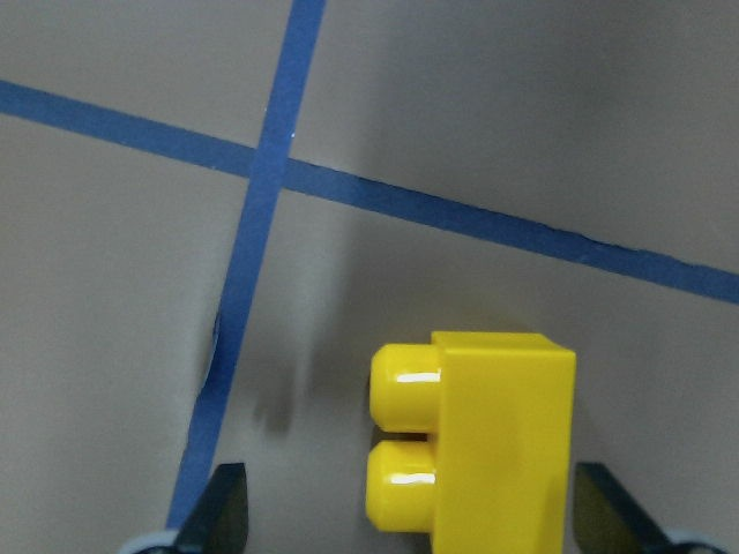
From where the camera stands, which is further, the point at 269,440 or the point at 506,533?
the point at 269,440

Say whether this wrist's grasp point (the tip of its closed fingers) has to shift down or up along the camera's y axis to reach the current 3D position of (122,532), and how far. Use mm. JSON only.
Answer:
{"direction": "down", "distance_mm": 29}

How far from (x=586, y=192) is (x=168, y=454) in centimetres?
16.4

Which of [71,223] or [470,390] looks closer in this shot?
[470,390]

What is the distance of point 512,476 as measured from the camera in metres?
0.153

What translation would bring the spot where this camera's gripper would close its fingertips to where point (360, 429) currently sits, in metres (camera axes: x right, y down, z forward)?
(-0.016, -0.006, 0.021)

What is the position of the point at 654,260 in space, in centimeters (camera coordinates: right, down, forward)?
(9.4, -0.6, 17.9)

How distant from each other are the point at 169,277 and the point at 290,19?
0.091 metres

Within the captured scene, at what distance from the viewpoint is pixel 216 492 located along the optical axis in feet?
0.420

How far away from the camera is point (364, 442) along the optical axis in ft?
0.595

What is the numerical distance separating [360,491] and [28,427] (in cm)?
11.3

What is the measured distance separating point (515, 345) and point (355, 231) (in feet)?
0.204

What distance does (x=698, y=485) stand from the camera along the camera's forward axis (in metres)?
0.188

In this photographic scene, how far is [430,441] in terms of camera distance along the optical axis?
164 millimetres

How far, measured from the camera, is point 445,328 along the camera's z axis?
0.588ft

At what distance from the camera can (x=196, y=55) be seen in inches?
6.66

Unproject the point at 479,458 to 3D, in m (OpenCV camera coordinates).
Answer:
(0.031, 0.051, 0.153)

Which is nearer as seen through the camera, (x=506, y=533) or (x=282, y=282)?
(x=506, y=533)

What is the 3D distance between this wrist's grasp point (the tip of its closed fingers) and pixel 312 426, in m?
0.039

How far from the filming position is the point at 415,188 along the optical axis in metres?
0.175

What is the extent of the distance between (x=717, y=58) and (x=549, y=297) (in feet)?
0.315

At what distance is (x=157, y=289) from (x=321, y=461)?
0.260 ft

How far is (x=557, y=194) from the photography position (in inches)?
6.96

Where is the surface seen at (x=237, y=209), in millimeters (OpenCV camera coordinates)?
(-44, -23, 174)

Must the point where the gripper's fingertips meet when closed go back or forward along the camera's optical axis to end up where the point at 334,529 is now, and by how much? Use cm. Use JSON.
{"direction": "forward", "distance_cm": 2.4}
